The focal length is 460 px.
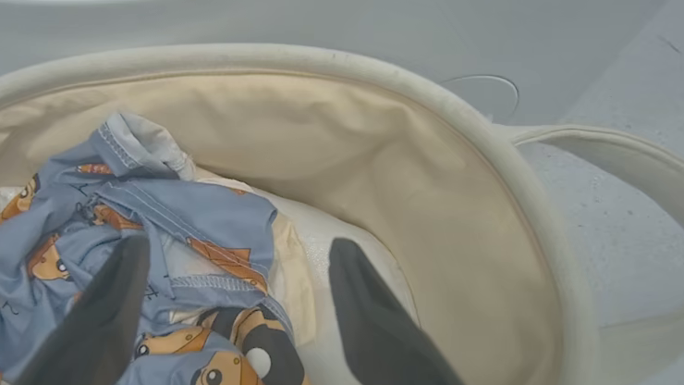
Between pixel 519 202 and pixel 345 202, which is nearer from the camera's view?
pixel 519 202

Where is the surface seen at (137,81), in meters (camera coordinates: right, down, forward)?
(-0.107, -0.058, 0.223)

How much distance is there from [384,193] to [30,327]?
0.207m

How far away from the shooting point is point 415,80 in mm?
221

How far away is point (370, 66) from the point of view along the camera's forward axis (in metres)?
0.225

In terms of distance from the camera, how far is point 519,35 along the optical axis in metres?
0.285

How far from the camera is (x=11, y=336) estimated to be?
0.206 metres

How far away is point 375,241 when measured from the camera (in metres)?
0.295

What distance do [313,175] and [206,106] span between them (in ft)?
0.292

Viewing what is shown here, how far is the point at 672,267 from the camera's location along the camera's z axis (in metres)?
0.430

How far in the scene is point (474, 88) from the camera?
32.1cm

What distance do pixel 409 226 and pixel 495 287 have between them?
0.229ft

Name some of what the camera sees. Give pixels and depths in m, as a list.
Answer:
- crumpled light blue bear-printed clothes (209, 232): 0.237 m
- small round cream canvas basket (218, 57): 0.227 m

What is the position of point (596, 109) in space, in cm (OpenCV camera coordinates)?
(24.6, -8.1, 50.0)

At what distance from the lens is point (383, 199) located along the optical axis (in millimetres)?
286

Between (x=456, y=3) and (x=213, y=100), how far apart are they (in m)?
0.136

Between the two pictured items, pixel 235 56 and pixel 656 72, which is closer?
pixel 235 56

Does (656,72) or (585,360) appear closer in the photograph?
(585,360)
